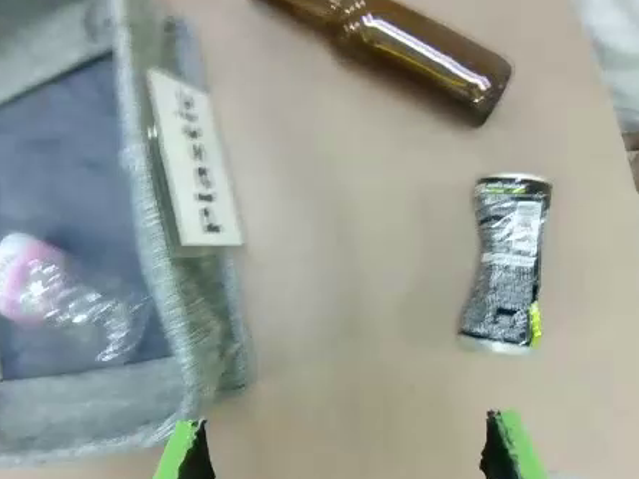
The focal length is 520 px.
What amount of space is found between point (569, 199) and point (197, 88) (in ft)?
0.922

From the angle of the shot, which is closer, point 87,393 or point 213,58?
point 87,393

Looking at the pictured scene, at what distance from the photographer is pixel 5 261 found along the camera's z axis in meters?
0.292

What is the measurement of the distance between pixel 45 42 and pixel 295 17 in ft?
0.620

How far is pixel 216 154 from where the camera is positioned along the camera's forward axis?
0.346 metres

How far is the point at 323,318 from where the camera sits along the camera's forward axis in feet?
1.129

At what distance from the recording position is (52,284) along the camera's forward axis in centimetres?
30.6

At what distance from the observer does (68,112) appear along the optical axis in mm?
352

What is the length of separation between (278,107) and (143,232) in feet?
0.513

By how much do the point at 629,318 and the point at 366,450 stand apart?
22.3 centimetres

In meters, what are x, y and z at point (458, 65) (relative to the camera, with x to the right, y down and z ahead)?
(0.088, -0.113, 0.313)

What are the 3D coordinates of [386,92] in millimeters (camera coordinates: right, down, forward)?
(47, -106, 361)

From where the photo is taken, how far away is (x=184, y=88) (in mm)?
322

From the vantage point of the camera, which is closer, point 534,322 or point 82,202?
point 534,322

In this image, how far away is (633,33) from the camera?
0.372m

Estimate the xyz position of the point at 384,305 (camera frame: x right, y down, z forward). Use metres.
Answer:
(0.044, 0.044, 0.345)

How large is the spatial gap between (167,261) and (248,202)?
0.386ft

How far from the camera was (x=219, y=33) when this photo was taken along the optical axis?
14.43 inches

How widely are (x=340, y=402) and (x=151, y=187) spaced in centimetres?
19.0

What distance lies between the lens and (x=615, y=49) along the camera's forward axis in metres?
0.402
